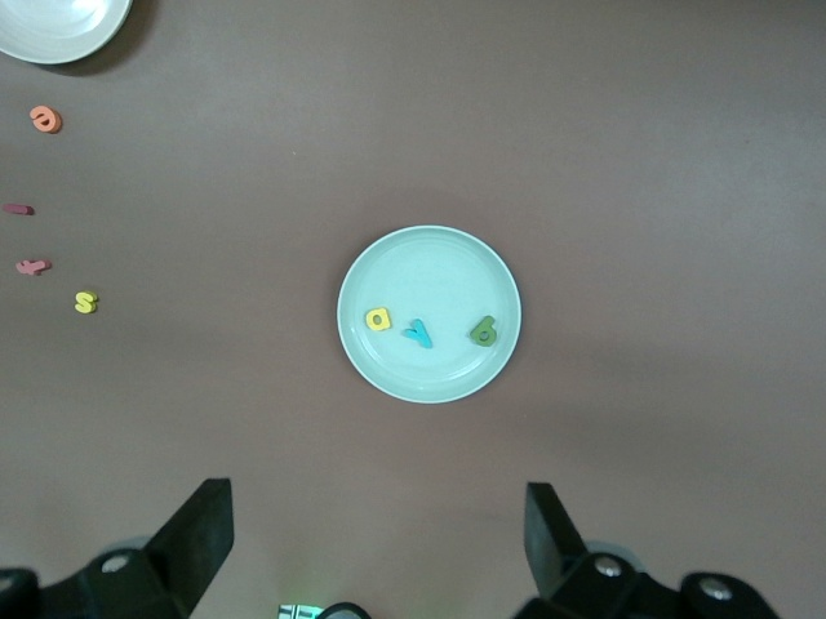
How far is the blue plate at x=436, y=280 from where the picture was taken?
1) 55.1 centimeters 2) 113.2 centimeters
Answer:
1
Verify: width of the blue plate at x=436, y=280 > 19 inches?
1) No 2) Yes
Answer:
1
